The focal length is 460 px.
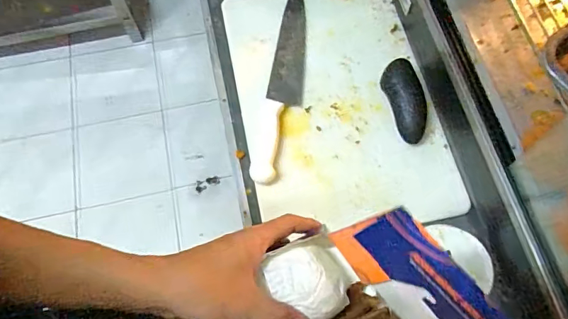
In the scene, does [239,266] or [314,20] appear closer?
[239,266]

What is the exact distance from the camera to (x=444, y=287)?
31.4 cm

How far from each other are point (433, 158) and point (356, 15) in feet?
0.978

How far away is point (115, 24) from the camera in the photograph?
1.666 metres

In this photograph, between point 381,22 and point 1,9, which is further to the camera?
point 1,9

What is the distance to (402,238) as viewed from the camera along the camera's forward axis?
0.313m

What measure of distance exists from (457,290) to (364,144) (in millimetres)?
393

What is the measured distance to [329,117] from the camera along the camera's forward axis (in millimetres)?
708

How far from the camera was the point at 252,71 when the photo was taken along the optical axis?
0.725 meters

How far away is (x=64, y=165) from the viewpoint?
5.467 ft

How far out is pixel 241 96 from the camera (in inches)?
27.58

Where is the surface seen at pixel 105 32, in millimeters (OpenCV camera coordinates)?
(-641, -458, 1686)

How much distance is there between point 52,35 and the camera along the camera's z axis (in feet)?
5.514

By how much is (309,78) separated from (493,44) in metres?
0.280

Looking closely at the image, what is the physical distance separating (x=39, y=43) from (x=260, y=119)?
136.0 cm

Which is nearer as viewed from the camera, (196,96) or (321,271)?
(321,271)

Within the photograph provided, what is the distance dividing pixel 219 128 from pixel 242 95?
0.922 m

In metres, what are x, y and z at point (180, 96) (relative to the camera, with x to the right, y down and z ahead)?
(-0.369, -0.228, 1.676)

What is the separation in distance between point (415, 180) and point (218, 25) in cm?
42.1

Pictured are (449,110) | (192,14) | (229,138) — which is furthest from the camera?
(192,14)

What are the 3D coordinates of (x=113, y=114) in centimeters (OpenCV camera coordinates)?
(-60.5, -16.1, 167.9)

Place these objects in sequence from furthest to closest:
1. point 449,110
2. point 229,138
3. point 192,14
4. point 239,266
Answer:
point 192,14, point 229,138, point 449,110, point 239,266

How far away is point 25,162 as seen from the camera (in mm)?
1677
